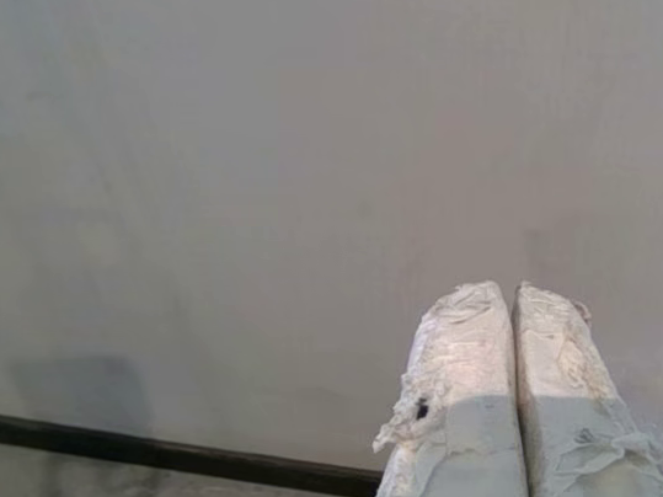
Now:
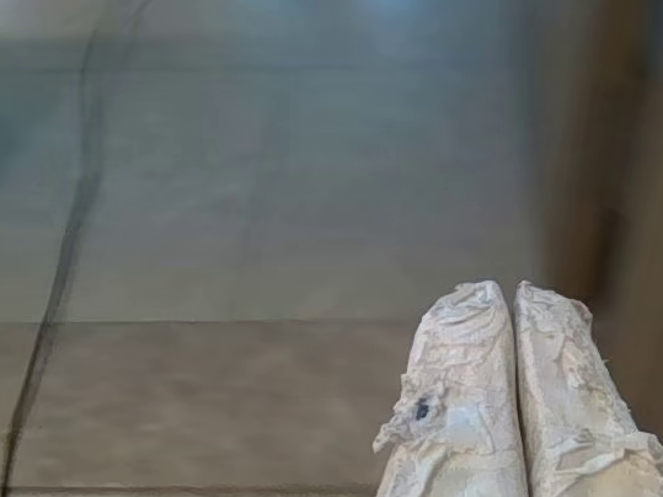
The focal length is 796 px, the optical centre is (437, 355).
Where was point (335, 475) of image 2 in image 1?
out of view
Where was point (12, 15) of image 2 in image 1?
out of view
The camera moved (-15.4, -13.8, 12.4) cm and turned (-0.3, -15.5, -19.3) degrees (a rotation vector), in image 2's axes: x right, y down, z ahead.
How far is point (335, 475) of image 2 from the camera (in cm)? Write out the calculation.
In image 1: out of view, so can't triangulate
Depth by eye ≈ 89.4 cm
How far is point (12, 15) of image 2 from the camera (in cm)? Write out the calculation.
In image 1: out of view, so can't triangulate
Depth by eye ≈ 160.4 cm
